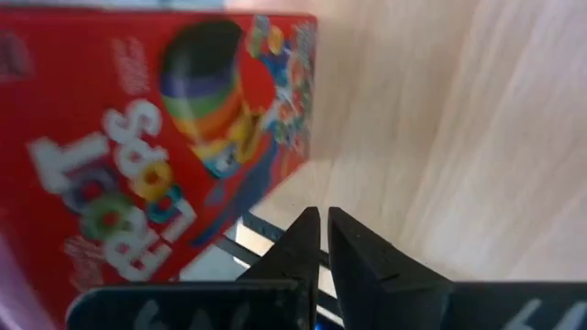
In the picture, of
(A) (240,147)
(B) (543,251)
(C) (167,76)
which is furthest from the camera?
(B) (543,251)

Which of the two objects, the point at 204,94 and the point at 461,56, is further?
the point at 461,56

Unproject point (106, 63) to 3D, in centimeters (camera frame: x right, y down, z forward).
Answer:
(-3.7, -2.1, 5.8)

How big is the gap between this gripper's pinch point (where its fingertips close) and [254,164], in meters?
0.033

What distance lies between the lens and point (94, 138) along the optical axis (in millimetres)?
60

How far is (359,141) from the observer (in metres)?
0.142

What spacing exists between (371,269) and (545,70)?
0.314ft

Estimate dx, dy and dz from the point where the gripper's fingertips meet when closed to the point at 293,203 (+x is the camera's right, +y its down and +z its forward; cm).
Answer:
(-1.1, 0.2, 6.7)

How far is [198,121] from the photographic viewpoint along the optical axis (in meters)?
0.082

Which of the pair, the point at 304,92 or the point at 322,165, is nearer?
the point at 304,92

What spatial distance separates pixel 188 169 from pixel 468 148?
0.108 meters

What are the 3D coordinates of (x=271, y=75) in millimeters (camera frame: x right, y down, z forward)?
(-9, -33, 107)

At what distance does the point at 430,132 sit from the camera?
12.5 centimetres

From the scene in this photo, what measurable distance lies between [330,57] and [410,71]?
3.5cm

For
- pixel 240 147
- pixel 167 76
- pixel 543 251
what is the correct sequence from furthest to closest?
pixel 543 251 > pixel 240 147 > pixel 167 76

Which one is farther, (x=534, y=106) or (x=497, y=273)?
(x=497, y=273)

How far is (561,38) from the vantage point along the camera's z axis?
0.095 m

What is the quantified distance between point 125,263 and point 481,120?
129 millimetres

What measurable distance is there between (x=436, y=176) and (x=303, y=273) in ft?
0.312

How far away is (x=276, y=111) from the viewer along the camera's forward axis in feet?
0.381

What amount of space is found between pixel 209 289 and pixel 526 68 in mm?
122

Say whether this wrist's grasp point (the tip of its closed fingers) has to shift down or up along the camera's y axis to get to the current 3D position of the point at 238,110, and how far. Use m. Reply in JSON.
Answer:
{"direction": "up", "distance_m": 0.038}

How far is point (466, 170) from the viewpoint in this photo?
0.124m

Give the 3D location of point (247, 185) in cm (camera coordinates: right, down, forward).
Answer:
(-1.8, 0.7, 11.1)

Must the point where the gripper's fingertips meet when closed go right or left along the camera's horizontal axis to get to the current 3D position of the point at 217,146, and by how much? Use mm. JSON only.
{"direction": "left", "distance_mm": 34}

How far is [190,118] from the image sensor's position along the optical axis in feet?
0.259

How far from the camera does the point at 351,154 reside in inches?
5.76
